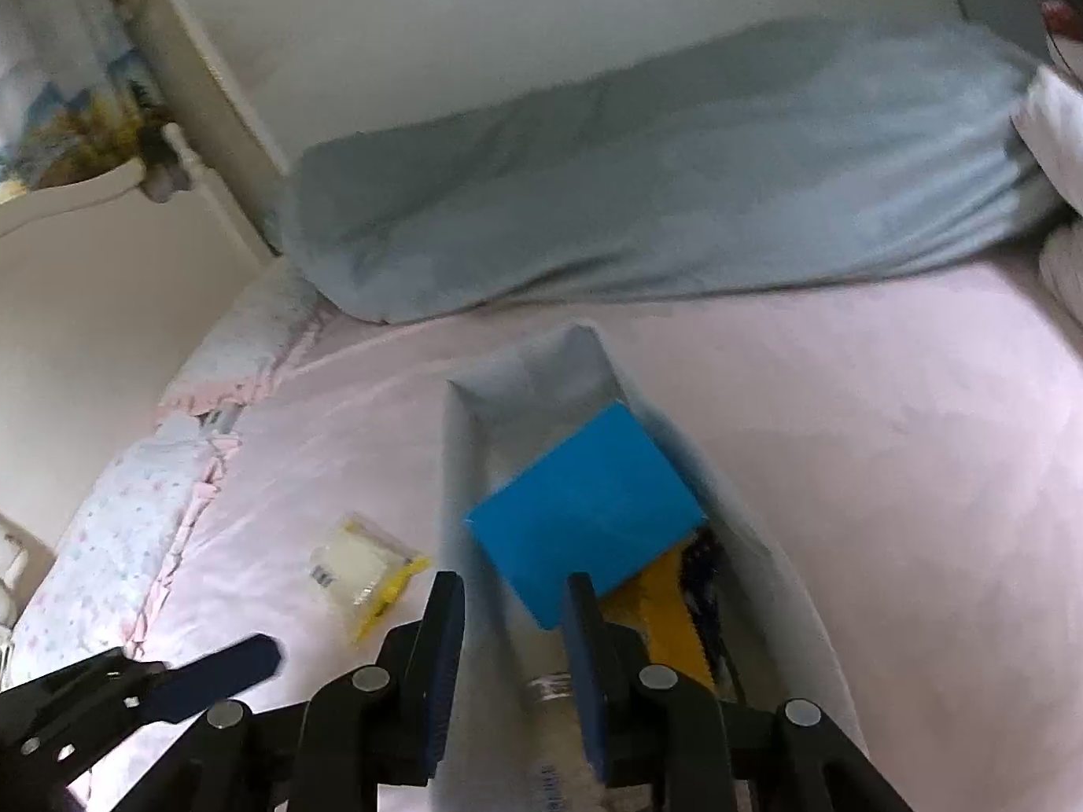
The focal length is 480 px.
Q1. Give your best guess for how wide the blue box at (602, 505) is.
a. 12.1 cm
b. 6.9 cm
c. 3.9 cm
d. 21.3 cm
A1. b

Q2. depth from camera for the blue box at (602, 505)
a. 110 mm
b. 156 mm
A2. b

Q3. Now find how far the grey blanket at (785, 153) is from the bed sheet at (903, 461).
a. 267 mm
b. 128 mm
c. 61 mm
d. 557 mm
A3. a

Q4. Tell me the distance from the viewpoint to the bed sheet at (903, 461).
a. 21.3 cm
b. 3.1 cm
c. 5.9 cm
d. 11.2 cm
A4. a

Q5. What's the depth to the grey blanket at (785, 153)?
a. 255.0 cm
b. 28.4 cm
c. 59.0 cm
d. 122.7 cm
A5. b

